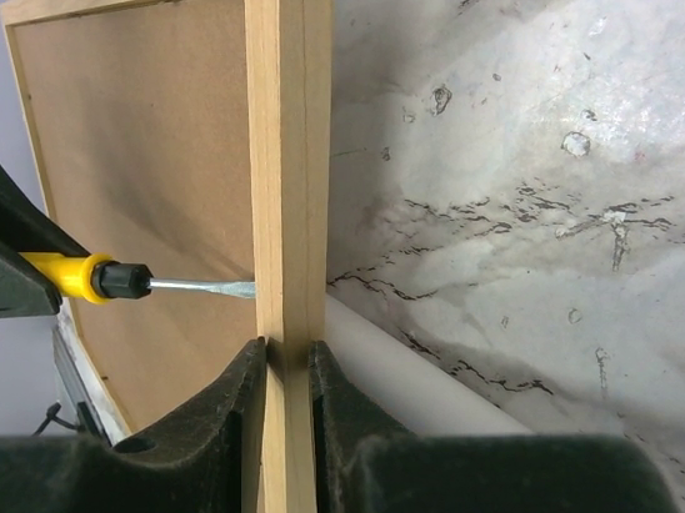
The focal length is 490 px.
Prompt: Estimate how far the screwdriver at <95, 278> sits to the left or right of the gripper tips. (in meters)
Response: left: 0.071

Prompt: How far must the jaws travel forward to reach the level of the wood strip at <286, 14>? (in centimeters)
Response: 3.9

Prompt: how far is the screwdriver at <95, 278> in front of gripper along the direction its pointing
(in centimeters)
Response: 3.4

